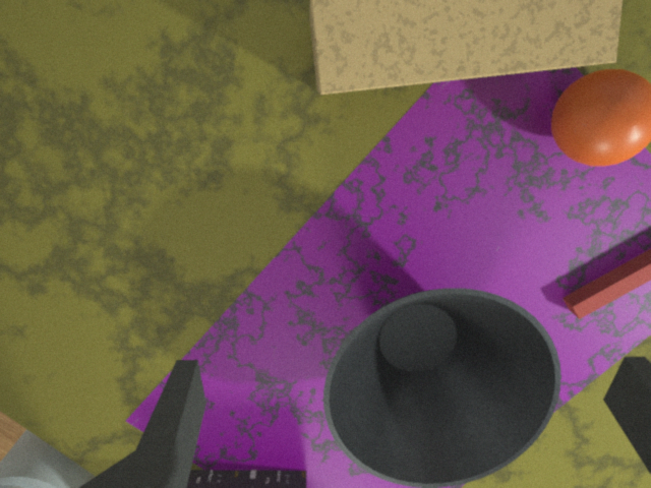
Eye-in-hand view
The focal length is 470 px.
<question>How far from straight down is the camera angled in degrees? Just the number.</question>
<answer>20</answer>
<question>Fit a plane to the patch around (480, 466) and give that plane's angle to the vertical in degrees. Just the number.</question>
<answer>26</answer>
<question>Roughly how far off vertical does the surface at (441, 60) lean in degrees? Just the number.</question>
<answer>90</answer>
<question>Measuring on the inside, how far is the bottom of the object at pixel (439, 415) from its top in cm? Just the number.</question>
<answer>6.8</answer>
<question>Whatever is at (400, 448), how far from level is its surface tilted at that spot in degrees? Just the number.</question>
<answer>60</answer>
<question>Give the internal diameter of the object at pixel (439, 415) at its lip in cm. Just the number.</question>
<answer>14.1</answer>
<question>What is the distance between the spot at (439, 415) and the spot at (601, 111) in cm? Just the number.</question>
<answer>22.7</answer>
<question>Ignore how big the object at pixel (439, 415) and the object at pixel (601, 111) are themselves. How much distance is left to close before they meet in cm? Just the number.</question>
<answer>9.6</answer>
